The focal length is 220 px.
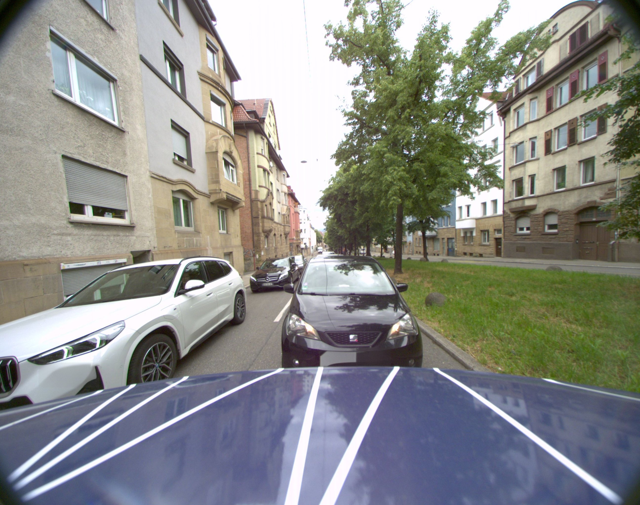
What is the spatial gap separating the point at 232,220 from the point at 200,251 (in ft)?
16.4

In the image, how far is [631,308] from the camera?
13.6ft

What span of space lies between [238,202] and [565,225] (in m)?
24.6

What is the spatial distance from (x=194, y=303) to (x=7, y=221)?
16.1ft

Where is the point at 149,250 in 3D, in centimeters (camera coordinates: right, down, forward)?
(-644, -17, 844)

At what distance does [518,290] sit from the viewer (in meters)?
6.24

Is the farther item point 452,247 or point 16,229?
point 452,247

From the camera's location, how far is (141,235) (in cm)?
808

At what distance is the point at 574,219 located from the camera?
54.6 feet

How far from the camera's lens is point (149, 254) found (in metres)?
8.47

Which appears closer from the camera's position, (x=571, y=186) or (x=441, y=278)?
(x=441, y=278)

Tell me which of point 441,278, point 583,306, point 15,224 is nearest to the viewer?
point 583,306

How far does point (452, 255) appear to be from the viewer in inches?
1309

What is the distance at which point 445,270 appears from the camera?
12.3 m

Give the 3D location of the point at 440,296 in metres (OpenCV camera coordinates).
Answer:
(3.48, 1.20, 6.59)

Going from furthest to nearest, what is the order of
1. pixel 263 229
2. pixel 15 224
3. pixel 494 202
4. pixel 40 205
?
pixel 494 202
pixel 263 229
pixel 40 205
pixel 15 224

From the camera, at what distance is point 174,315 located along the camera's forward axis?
3.09 metres

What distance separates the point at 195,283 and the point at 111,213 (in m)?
6.73

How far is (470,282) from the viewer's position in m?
8.04

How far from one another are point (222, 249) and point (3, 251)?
9.60 m

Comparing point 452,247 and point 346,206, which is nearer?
point 346,206

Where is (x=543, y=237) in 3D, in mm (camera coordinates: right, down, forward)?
(18780, -1489, 18977)

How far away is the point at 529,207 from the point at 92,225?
28.5m
